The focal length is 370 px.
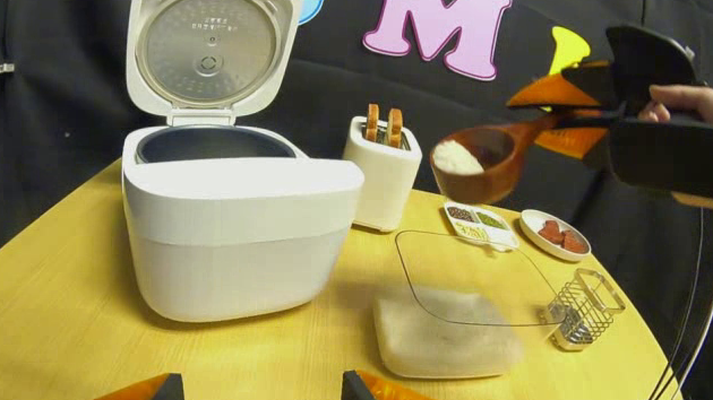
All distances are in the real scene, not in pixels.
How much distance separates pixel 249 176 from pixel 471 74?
74.8 centimetres

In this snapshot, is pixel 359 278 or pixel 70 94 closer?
pixel 359 278

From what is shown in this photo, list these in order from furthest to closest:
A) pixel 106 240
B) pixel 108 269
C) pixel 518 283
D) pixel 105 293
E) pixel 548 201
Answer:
pixel 548 201 → pixel 518 283 → pixel 106 240 → pixel 108 269 → pixel 105 293

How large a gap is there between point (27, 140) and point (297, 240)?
841 millimetres

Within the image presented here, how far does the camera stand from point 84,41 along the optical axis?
1.993ft

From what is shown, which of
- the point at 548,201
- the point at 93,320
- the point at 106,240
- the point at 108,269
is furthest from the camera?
the point at 548,201

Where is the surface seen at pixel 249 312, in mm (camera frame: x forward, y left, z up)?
(349, 107, -134)

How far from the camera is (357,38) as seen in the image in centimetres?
76.5

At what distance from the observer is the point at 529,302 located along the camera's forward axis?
1.771 feet

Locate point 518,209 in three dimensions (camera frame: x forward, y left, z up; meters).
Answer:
(0.939, -0.458, -0.024)

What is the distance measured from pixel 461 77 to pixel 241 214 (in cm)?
75.7

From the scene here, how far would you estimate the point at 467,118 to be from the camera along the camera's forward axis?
2.898ft

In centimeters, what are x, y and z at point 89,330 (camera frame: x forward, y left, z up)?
(27.8, 26.8, -15.8)

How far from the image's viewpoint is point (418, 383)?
0.36 metres

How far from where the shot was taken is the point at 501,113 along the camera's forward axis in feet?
2.90

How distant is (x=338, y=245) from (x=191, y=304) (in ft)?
0.53

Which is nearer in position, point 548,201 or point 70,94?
point 70,94

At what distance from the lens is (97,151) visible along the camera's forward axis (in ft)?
2.45

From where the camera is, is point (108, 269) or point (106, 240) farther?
point (106, 240)

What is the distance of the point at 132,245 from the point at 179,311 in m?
0.09

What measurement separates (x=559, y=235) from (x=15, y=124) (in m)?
1.41

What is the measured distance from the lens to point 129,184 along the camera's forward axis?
24.2 cm

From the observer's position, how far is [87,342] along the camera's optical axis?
0.26 metres
